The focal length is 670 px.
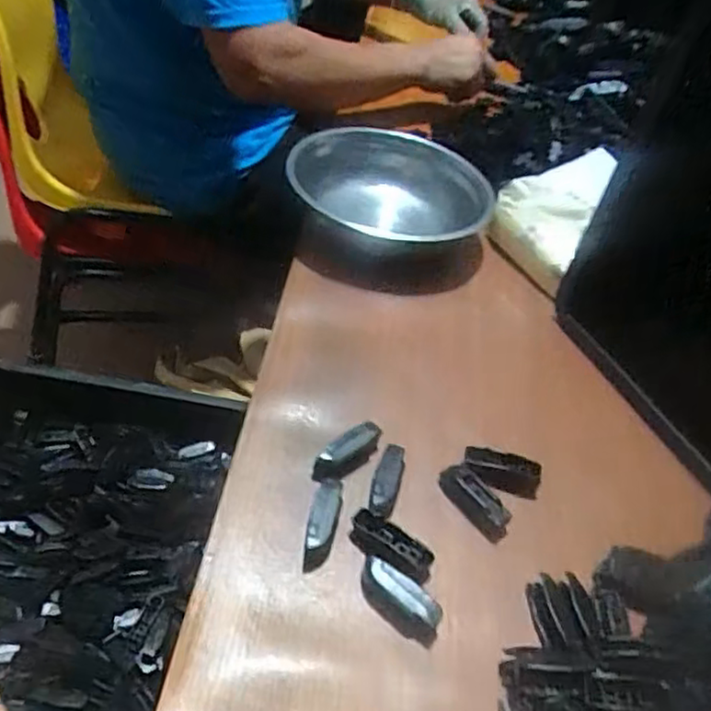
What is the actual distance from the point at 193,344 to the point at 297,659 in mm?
854

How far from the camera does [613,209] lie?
0.612 m

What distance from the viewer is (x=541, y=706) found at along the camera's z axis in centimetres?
35.1

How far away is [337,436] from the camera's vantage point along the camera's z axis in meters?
0.479

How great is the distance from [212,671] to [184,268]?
823mm

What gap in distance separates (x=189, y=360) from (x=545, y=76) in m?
0.848

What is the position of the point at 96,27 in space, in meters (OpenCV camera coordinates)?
(-0.336, -0.425, 0.859)

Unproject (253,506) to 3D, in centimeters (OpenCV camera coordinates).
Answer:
(-6.7, 9.9, 43.8)

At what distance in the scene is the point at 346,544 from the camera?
1.412 feet

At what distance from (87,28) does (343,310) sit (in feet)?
1.926

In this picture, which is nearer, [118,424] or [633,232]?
[633,232]

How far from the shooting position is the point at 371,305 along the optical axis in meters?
0.612

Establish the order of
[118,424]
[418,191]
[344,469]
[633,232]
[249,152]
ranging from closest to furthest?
[344,469] < [633,232] < [418,191] < [118,424] < [249,152]

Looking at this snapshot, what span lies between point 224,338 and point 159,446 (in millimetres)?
281

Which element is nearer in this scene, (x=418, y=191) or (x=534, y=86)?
(x=418, y=191)

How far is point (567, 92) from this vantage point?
115.6 cm

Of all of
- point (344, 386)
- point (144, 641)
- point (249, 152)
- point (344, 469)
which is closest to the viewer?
point (344, 469)

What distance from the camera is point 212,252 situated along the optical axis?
107.6cm

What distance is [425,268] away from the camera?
68.2cm

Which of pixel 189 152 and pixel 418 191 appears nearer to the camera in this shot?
pixel 418 191

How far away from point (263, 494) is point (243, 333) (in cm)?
73.3

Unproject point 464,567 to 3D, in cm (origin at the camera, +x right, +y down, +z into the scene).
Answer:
(7.1, 14.0, 43.9)

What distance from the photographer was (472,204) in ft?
2.501
